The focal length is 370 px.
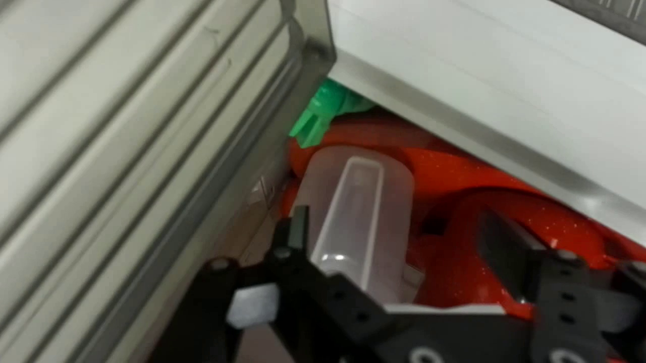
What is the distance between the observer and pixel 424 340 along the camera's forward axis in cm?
7.5

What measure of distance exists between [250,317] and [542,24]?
0.489 ft

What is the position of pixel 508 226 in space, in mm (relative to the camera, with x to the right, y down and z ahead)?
(70, 16, 139)

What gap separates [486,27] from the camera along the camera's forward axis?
0.143 meters

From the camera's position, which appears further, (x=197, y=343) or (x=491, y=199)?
(x=491, y=199)

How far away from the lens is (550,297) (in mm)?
92

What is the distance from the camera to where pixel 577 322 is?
83 millimetres

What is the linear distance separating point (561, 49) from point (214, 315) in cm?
15.1

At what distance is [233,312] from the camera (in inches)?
4.30

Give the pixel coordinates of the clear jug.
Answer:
[390,201]

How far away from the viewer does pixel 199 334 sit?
0.085 meters

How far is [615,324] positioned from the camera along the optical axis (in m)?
0.115

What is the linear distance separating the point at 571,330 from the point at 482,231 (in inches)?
3.27

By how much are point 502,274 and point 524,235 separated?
0.019m

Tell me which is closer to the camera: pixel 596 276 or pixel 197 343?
pixel 197 343

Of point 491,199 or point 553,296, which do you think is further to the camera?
point 491,199

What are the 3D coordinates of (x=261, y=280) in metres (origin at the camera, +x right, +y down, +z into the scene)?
(-0.019, 0.030, 0.114)

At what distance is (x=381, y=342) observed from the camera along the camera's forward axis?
75 mm
